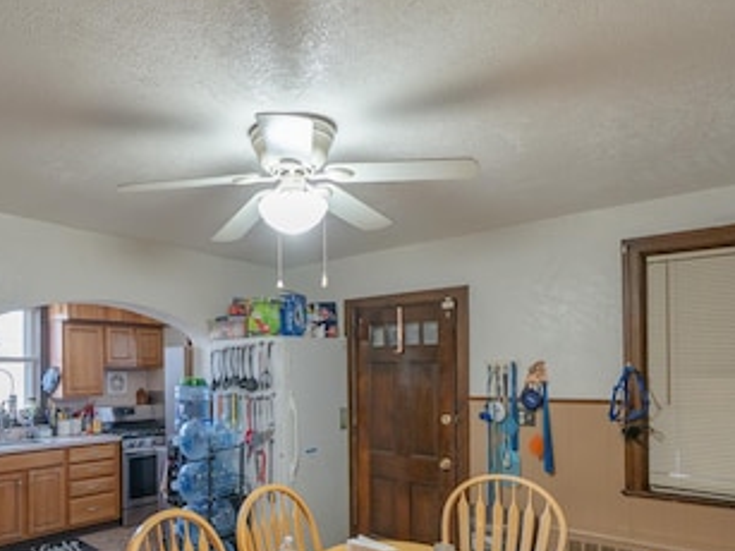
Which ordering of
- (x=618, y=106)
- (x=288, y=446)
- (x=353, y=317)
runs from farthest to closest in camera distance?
(x=353, y=317) > (x=288, y=446) > (x=618, y=106)

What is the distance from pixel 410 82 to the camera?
6.17ft

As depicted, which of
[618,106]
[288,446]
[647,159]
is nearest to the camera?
[618,106]

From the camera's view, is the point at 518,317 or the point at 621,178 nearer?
the point at 621,178

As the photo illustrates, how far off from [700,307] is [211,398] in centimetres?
305

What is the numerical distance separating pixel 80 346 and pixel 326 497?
2892 millimetres

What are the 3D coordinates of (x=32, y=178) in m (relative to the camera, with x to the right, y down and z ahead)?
(-1.61, -0.46, 2.35)

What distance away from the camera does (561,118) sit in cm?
228

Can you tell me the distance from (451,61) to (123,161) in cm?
138

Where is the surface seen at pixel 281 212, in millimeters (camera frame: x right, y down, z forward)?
(-326, -203, 1880)

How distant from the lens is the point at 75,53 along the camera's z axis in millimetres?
1515

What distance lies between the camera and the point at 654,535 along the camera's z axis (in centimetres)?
309

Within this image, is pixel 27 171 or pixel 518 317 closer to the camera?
pixel 27 171

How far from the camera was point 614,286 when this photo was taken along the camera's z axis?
347cm

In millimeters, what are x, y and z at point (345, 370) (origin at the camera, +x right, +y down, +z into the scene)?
(-227, 787, 4266)

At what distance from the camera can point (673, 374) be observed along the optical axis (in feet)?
10.7

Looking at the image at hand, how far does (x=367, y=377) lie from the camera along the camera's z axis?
13.9 ft

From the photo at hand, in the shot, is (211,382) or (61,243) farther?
(211,382)

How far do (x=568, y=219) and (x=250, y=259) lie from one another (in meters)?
2.27

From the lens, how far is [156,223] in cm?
319

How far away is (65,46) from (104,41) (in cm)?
12

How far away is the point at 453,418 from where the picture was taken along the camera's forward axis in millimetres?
3803

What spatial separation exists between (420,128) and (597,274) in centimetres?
181
